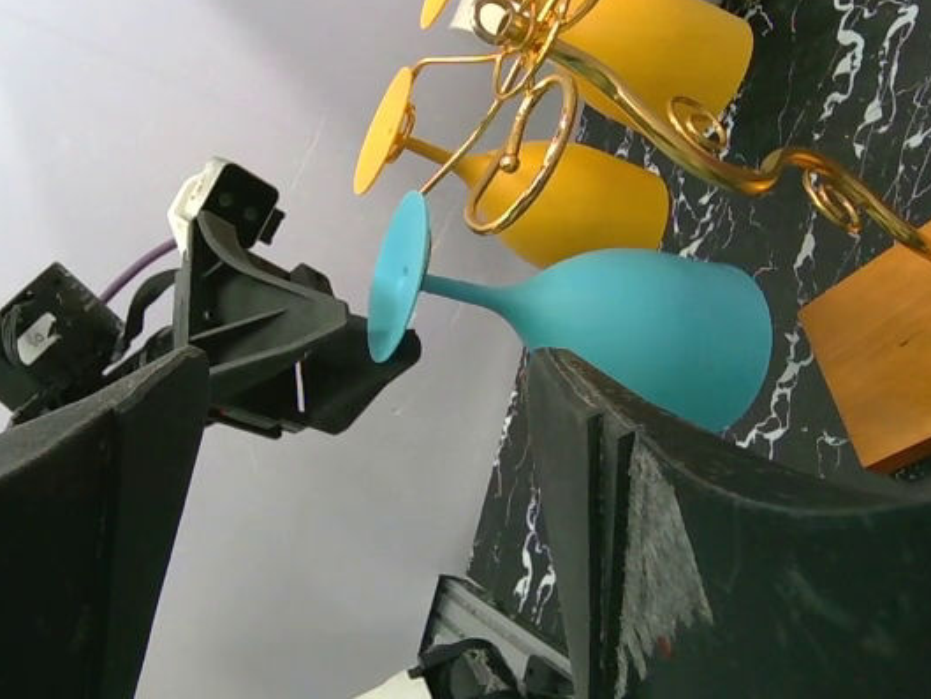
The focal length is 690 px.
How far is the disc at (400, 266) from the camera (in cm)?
29.1
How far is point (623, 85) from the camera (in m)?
0.288
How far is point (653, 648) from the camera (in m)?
0.082
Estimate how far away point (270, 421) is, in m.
0.331
